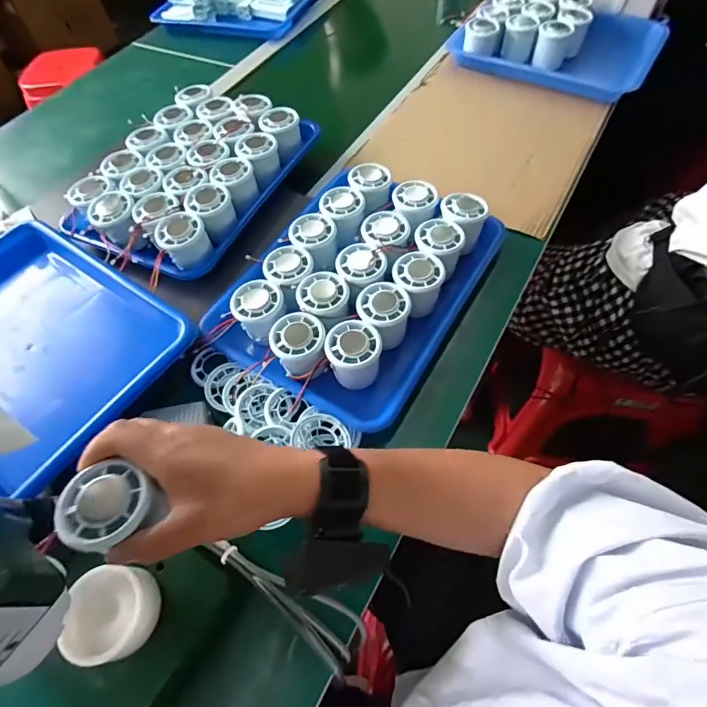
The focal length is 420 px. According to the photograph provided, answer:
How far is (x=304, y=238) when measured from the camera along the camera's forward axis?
0.500 m

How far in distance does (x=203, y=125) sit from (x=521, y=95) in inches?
21.22

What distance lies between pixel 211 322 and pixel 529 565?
1.314 feet

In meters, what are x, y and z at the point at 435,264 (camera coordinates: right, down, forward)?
(0.091, -0.099, 0.468)

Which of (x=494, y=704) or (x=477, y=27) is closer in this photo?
(x=494, y=704)

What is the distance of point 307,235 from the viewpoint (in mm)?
502

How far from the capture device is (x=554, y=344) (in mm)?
801

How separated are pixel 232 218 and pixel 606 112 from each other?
2.070 ft

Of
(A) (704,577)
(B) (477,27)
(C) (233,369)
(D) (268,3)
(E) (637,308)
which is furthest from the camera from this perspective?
(D) (268,3)

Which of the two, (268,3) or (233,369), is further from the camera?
(268,3)

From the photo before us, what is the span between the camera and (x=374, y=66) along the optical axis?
192.0cm

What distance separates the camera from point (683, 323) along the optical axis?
57.5 cm

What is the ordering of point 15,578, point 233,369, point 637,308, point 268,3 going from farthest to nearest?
point 268,3, point 637,308, point 233,369, point 15,578

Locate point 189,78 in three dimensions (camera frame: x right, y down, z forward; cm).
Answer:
(-33.6, -56.4, 86.0)

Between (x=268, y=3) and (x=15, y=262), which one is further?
(x=268, y=3)

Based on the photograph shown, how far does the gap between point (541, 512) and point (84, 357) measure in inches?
20.00

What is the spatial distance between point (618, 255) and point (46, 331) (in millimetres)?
795

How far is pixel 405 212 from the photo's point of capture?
0.514 metres

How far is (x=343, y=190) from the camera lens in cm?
53.7

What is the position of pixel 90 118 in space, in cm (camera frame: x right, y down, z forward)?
(-51.9, -46.2, 82.7)

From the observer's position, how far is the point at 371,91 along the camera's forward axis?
2010 millimetres

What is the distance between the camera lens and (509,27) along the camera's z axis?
743 millimetres

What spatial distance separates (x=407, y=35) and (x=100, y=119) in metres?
1.522
